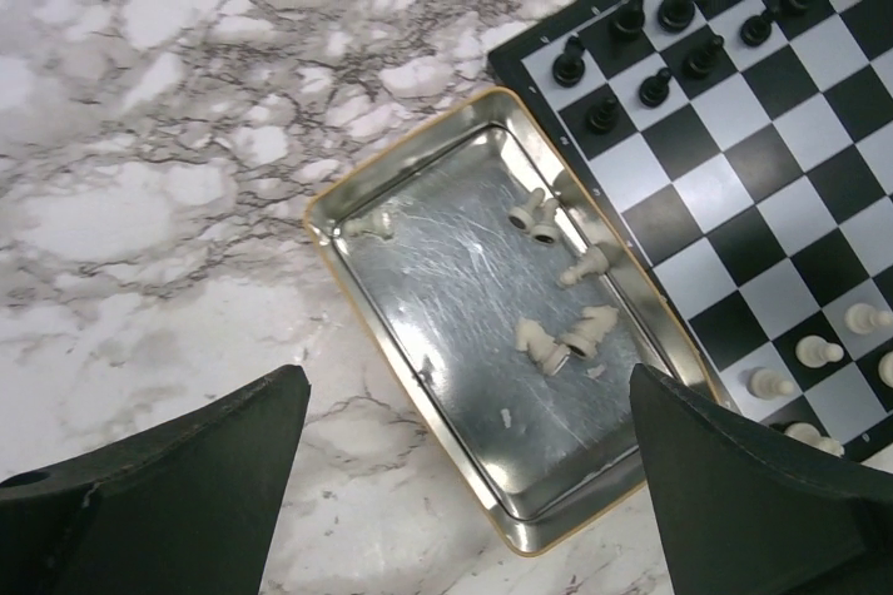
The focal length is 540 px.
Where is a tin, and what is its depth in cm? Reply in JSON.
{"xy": [447, 237], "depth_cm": 29.0}
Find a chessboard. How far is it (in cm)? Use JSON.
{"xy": [833, 163], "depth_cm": 28.1}
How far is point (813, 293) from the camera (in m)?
0.277
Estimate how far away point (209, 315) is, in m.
0.289
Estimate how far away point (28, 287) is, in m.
0.289
